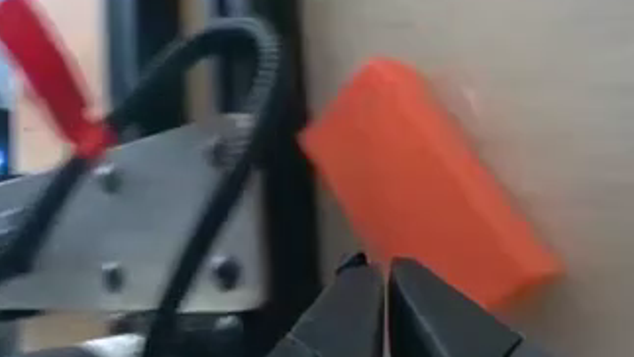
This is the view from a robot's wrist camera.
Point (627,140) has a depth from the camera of 12 cm.
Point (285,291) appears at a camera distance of 16 cm.
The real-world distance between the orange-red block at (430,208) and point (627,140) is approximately 4 cm.
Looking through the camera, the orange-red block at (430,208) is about 13 cm away.
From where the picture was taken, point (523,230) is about 13 cm away.
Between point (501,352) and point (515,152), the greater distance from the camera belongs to point (515,152).
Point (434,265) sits 13 cm from the camera.
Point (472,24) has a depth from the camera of 14 cm.
